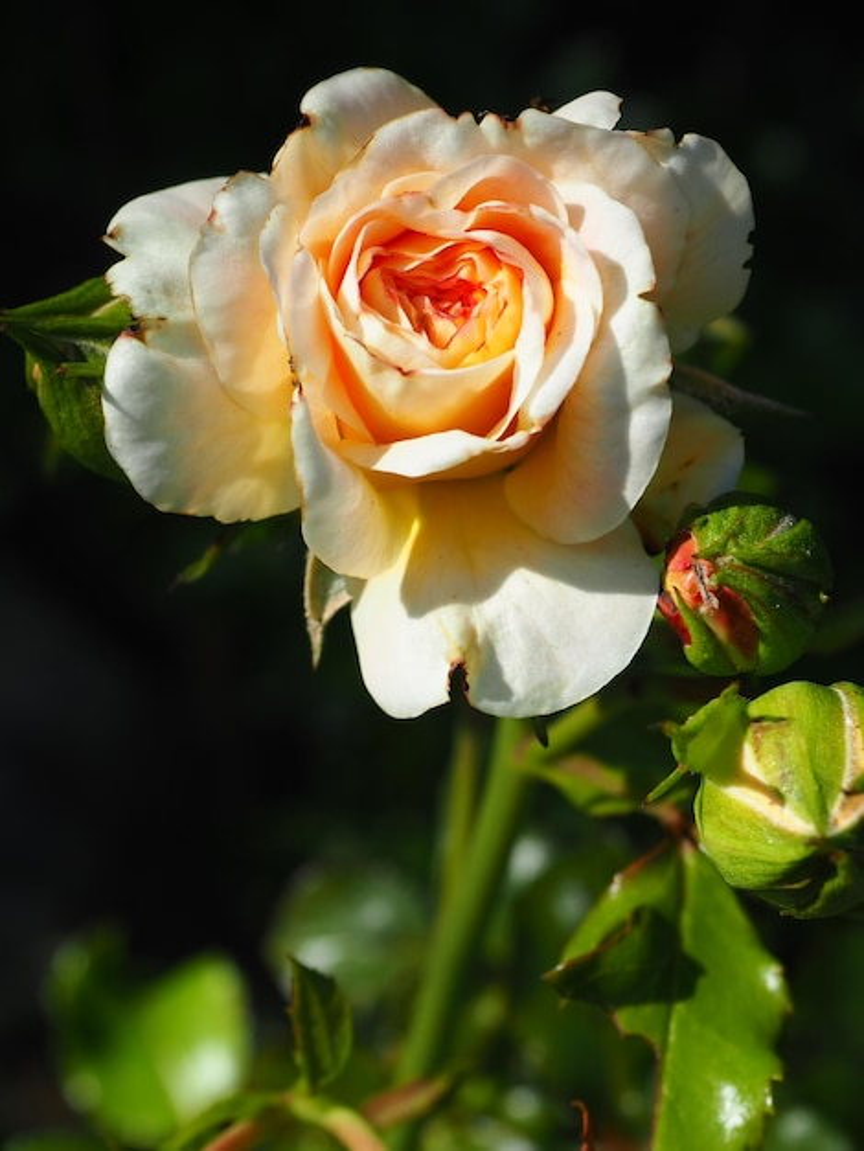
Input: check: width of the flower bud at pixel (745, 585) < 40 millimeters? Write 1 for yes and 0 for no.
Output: 1
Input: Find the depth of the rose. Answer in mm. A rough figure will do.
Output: About 270 millimeters.
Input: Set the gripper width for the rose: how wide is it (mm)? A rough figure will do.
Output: Approximately 71 millimeters.
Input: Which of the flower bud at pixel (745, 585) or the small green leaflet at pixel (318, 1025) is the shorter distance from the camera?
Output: The flower bud, by the look of it.
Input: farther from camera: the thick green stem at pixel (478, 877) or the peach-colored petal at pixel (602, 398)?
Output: The thick green stem is farther.
